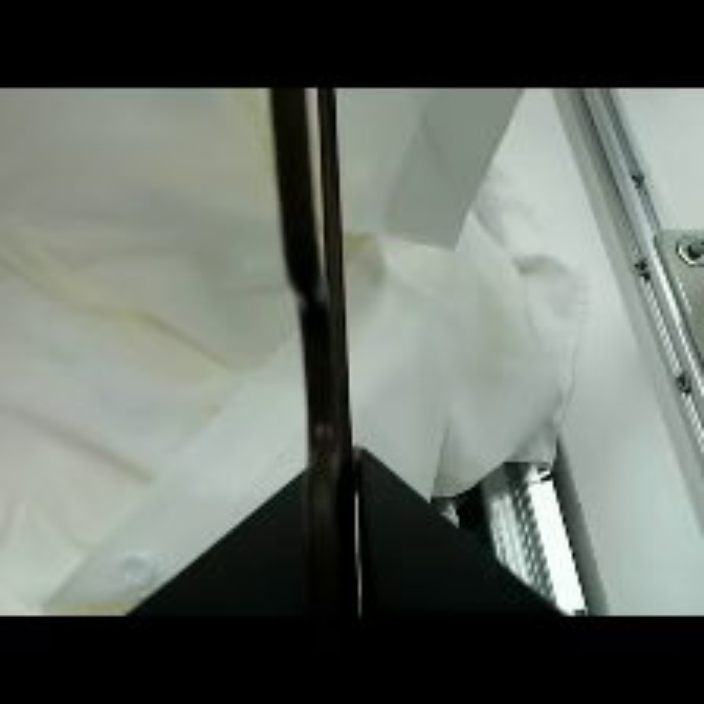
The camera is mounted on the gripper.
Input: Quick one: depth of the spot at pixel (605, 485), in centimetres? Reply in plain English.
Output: Seen from the camera, the spot at pixel (605, 485) lies at a depth of 35.5 centimetres.
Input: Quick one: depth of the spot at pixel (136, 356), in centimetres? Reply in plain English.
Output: Seen from the camera, the spot at pixel (136, 356) lies at a depth of 32.6 centimetres.
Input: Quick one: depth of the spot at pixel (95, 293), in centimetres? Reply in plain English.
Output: Seen from the camera, the spot at pixel (95, 293) lies at a depth of 33.5 centimetres.
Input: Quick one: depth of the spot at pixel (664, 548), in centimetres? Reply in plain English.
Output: Seen from the camera, the spot at pixel (664, 548) lies at a depth of 34.7 centimetres.
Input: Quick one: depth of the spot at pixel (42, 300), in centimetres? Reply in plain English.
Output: Seen from the camera, the spot at pixel (42, 300) lies at a depth of 33.0 centimetres.
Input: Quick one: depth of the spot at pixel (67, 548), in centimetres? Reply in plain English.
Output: Seen from the camera, the spot at pixel (67, 548) lies at a depth of 28.8 centimetres.
